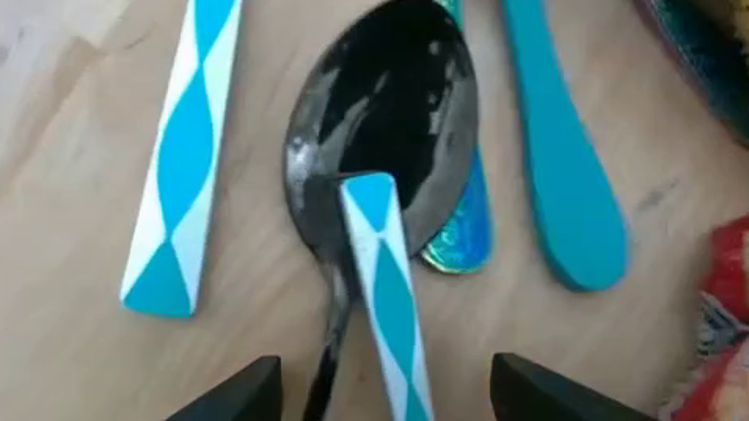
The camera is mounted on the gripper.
In this frame rotated by 180 degrees, is the blue-and-white striped stick located at (394, 330) to the left or right of the blue handle located at (559, 151)? Right.
Of the blue handle located at (559, 151) and the black spoon located at (379, 110), how many sit further right in the photo than the black spoon located at (379, 110): none or one? One.
Discarding the one that sits higher in the picture, which of the blue-and-white striped stick located at (394, 330) or the black spoon located at (379, 110) is kept? The blue-and-white striped stick.
